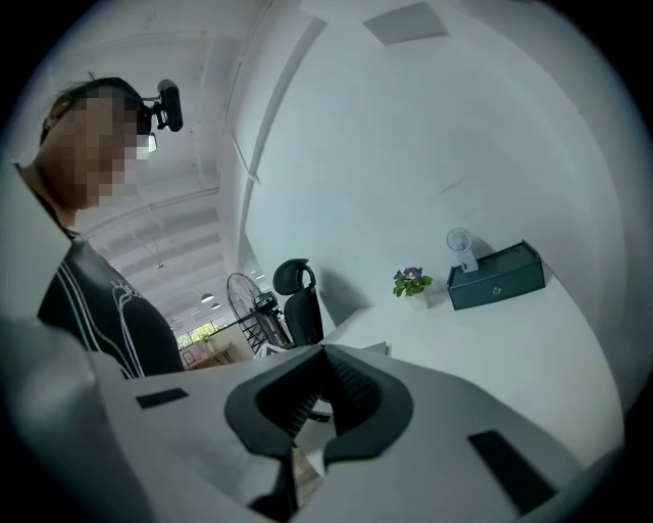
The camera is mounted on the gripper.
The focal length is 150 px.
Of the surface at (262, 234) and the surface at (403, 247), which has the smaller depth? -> The surface at (403, 247)
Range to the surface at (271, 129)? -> 82.8 cm
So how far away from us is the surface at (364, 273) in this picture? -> 71.4 cm
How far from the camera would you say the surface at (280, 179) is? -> 95.1 cm
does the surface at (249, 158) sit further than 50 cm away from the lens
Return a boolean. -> True
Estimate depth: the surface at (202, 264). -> 391.8 cm
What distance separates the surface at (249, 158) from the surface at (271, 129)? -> 37.5 cm
